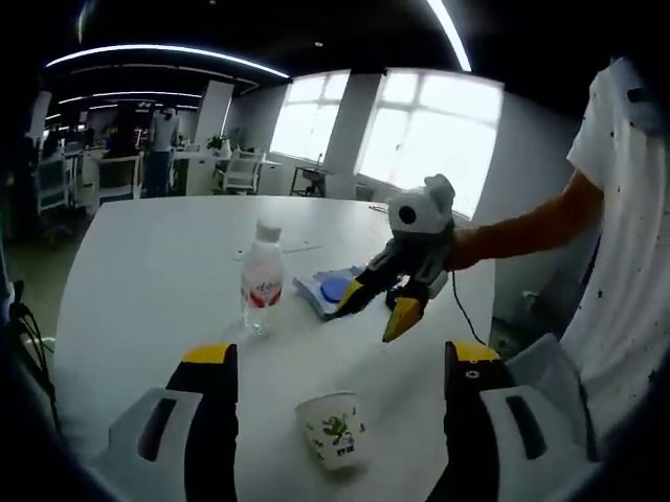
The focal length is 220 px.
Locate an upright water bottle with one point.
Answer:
[262,277]

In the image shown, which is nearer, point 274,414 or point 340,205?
point 274,414

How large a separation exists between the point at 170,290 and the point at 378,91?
11.147 feet

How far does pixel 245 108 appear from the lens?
15.779 feet

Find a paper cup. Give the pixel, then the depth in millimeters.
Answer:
[331,430], 158 millimeters

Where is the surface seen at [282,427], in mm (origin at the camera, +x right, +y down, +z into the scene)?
(-68, 207, 186)

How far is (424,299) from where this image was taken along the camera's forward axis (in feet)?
0.705

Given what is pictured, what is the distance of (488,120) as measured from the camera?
1786 mm

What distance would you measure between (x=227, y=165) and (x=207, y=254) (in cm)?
270.7

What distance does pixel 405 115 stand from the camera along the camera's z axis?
2.467 meters

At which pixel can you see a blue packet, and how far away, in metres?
(327, 291), 0.462 metres

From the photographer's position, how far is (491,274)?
3.230ft

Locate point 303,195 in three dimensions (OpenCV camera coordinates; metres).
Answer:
(-0.584, -0.824, 3.281)

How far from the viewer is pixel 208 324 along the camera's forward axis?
290mm

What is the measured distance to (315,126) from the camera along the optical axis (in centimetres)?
346.7

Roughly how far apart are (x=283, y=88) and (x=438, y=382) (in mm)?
5414

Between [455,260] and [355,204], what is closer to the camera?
[455,260]

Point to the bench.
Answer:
[136,282]

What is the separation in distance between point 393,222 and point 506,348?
229.1 centimetres

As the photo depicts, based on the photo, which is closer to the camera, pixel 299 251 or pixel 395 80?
pixel 299 251

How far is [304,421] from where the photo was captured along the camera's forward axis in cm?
17.1
